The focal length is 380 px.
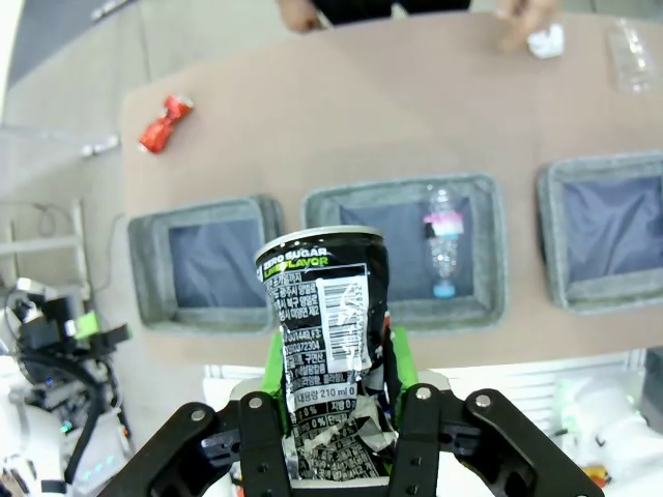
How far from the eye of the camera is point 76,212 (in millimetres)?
1925

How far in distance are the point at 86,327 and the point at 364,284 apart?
1.420ft

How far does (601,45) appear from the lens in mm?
451

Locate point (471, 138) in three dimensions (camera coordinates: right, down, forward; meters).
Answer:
(0.224, -0.190, 0.544)

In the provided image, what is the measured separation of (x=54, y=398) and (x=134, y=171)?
1.663m

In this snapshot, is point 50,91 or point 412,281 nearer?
point 412,281

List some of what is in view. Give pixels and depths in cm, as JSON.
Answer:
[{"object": "crushed black-silver can", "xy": [323, 311], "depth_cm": 12.4}]

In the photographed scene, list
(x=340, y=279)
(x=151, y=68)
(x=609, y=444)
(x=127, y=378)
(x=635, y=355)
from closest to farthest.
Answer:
(x=340, y=279) → (x=609, y=444) → (x=635, y=355) → (x=151, y=68) → (x=127, y=378)

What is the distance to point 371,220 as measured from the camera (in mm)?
597

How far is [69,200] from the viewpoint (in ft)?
6.544

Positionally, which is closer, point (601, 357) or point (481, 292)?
point (481, 292)

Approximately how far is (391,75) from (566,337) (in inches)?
20.54

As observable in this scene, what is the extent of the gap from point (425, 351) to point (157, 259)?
21.02 inches

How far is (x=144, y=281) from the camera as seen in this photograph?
67.2cm

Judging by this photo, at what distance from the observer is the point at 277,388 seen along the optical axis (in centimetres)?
12.1

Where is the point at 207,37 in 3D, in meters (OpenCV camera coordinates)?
(-0.608, -1.118, 1.611)

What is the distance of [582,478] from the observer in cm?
6.9

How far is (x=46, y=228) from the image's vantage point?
2084 millimetres
